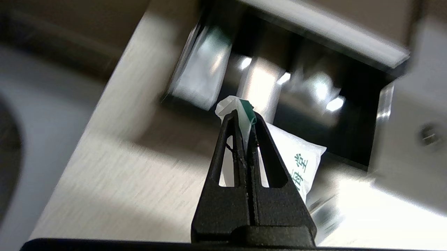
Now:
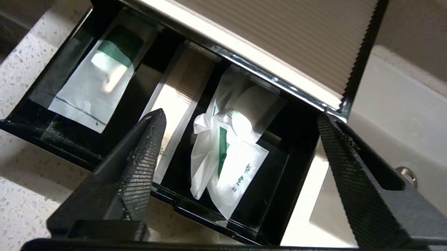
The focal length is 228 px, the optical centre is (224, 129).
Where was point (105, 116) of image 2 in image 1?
[213, 94]
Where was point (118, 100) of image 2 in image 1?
[220, 80]
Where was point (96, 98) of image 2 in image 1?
[205, 79]
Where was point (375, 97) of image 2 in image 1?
hidden
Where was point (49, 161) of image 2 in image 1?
[169, 137]
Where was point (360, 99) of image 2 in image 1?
hidden
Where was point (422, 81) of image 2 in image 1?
out of view
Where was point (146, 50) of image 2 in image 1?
[235, 36]
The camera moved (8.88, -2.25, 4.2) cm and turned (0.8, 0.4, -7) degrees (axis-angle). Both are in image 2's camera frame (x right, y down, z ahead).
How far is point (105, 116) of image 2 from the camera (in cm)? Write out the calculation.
Match in image 1: (213, 94)
Lens distortion: small
Without the rotation = (213, 94) rotated by (-0.8, -0.4, 7) degrees = (216, 96)
Disparity in x = 216 − 105 = 111 px
Pixels from centre = 216 − 224 = -8 px
Depth = (focal length × move right − pixels from centre × move ahead) / disparity = (228 × 8.88 − (-8) × 4.2) / 111 = (2024.64 − (-33.6)) / 111 = 2058.24 / 111 = 18.5 cm
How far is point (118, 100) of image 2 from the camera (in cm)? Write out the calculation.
Match in image 1: (220, 80)
Lens distortion: small
Without the rotation = (220, 80) rotated by (-0.8, -0.4, 7) degrees = (224, 83)
Disparity in x = 224 − 118 = 106 px
Pixels from centre = 224 − 224 = 0 px
Depth = (focal length × move right − pixels from centre × move ahead) / disparity = (228 × 8.88 − 0 × 4.2) / 106 = (2024.64 − 0) / 106 = 2024.64 / 106 = 19.1 cm
